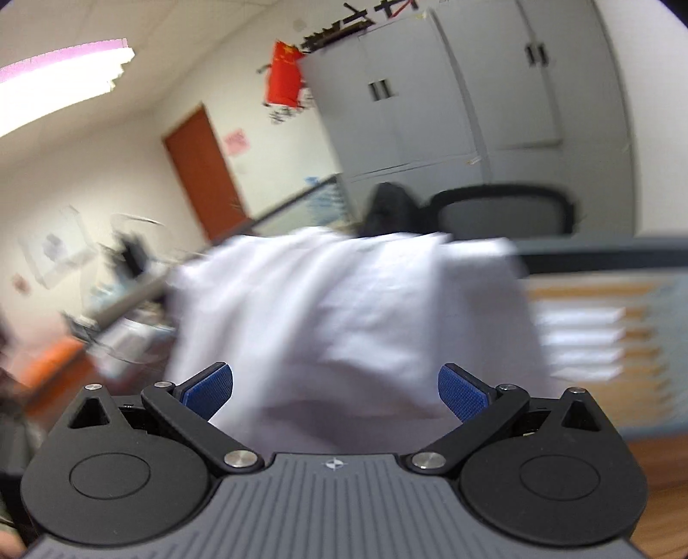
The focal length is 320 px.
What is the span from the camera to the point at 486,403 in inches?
3.25

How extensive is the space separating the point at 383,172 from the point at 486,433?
203.0 cm

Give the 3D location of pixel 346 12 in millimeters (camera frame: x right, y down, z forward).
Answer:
(90, -2038, 1711)

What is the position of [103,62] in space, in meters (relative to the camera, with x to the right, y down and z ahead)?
(-1.892, -1.841, 1.589)

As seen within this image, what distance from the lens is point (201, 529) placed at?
34mm

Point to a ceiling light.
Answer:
[63, 83]

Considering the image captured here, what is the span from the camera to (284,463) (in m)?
0.053

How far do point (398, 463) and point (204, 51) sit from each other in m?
3.798

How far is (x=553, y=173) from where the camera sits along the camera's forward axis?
133.5cm

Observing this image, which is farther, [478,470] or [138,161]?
[138,161]

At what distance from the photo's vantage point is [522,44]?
103.1 centimetres

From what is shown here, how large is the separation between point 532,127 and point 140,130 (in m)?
4.124

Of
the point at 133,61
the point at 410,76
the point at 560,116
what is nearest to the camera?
the point at 560,116

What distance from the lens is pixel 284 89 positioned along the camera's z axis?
5.623 ft

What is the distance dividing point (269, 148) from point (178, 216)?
1624mm

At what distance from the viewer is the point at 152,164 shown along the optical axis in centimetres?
332.0

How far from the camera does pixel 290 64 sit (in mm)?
1672

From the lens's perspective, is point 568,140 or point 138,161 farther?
point 138,161
